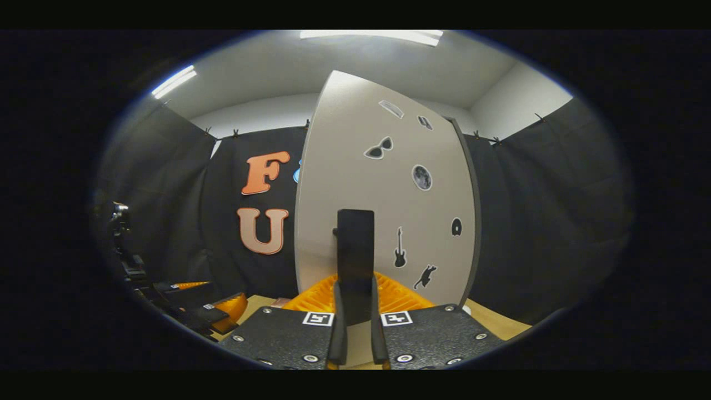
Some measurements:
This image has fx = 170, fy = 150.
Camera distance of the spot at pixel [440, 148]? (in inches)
Approximately 10.0 inches.

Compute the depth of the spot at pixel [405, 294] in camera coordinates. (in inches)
Approximately 3.8 inches.

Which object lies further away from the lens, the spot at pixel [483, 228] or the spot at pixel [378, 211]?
The spot at pixel [483, 228].

